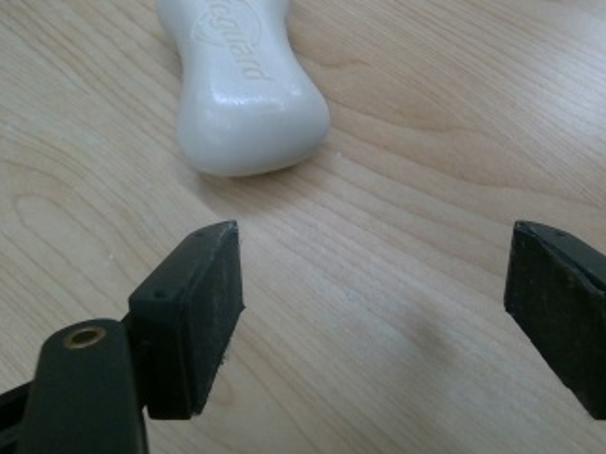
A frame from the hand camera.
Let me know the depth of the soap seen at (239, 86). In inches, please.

5.2 in

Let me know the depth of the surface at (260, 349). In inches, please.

5.1 in

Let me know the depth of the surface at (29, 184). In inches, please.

6.1 in

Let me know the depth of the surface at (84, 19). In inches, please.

7.3 in

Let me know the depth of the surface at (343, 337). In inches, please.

5.1 in

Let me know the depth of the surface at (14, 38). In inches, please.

7.2 in

